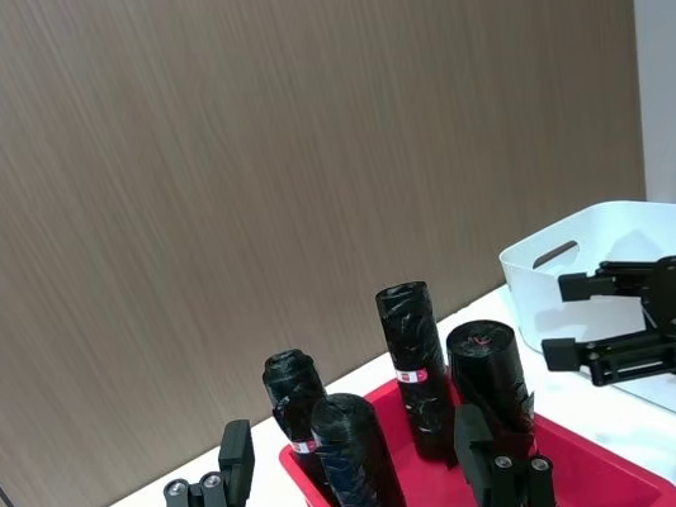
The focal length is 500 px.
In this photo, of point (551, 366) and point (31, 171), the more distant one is point (31, 171).
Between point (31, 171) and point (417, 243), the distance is 17.6 inches.
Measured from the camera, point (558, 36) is 28.5 inches away.
